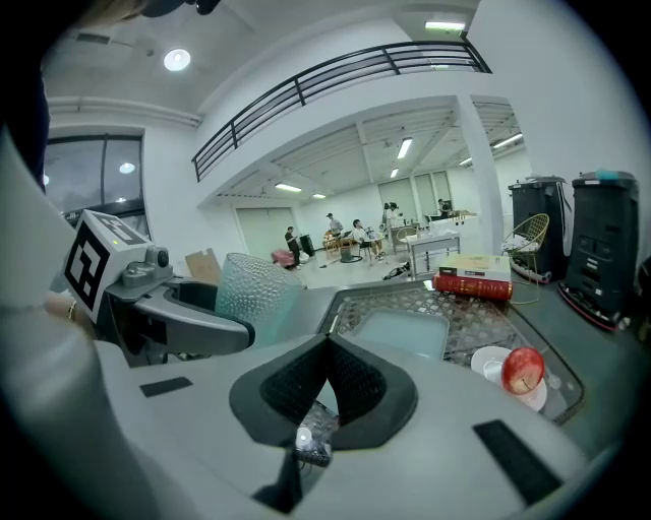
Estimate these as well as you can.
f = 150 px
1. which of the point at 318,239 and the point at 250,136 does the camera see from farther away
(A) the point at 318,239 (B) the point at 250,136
(A) the point at 318,239
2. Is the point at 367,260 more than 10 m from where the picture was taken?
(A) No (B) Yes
(A) No
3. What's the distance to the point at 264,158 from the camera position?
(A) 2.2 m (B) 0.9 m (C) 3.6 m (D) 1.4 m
(A) 2.2 m
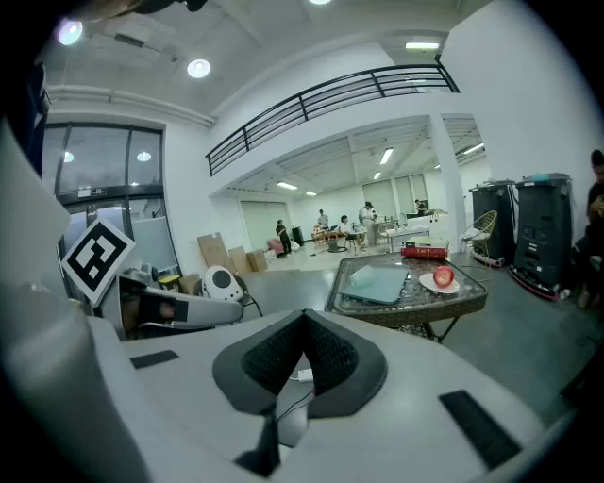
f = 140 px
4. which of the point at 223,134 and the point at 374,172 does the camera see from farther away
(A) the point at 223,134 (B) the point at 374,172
(B) the point at 374,172
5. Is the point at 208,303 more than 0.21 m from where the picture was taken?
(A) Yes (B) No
(B) No
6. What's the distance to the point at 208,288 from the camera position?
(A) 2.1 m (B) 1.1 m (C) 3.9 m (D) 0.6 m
(B) 1.1 m
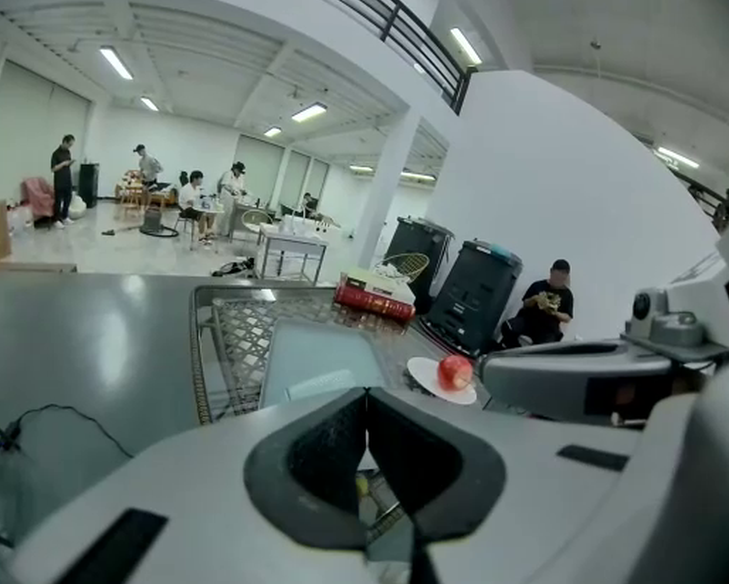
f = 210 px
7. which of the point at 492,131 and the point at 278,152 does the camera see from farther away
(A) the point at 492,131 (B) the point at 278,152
(B) the point at 278,152
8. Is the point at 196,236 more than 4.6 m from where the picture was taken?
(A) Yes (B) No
(B) No
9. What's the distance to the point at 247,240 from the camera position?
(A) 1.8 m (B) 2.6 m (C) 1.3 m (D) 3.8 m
(D) 3.8 m
